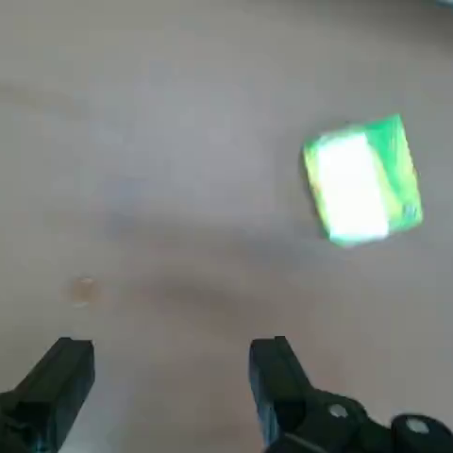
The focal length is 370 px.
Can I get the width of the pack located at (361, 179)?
About 123 mm.
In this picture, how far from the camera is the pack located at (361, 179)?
About 414 mm.
